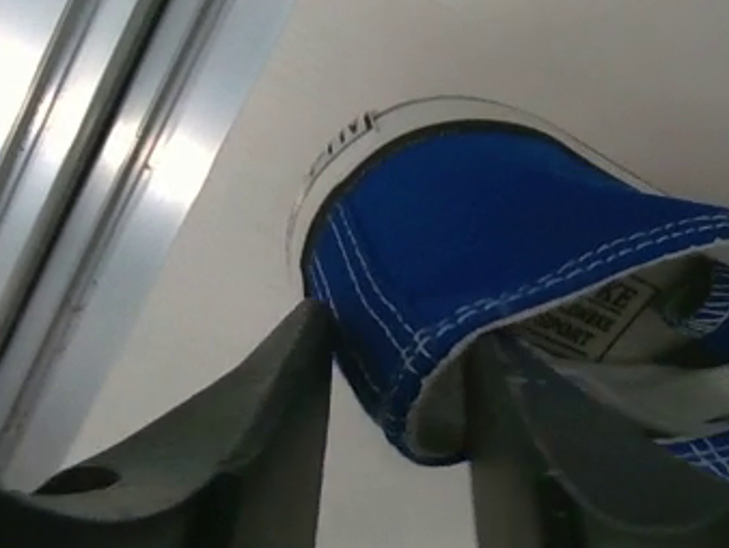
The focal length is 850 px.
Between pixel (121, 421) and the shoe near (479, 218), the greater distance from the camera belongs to pixel (121, 421).
